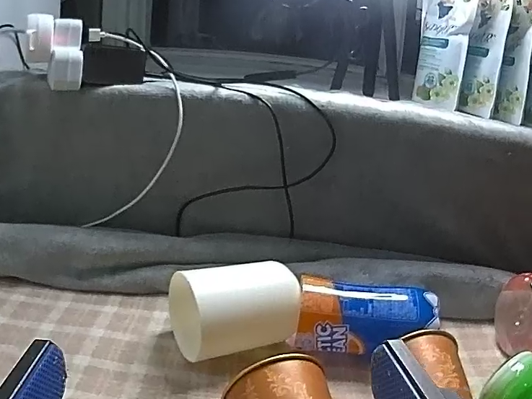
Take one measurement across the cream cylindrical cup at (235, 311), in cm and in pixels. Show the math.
Physical span ~ 6.7 cm
Opposite edges: (230, 265), (241, 351)
Span in the image = sqrt((241 - 230)**2 + (351 - 265)**2) = 87 px
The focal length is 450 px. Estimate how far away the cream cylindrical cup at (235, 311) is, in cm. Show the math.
Depth = focal length * physical span / span in the image = 450 * 6.7 / 87 = 34.7 cm
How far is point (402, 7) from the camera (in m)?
1.015
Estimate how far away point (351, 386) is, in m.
0.328
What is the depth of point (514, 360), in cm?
26.1
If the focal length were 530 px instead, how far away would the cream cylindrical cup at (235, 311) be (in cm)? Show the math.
Depth = focal length * physical span / span in the image = 530 * 6.7 / 87 = 40.8 cm
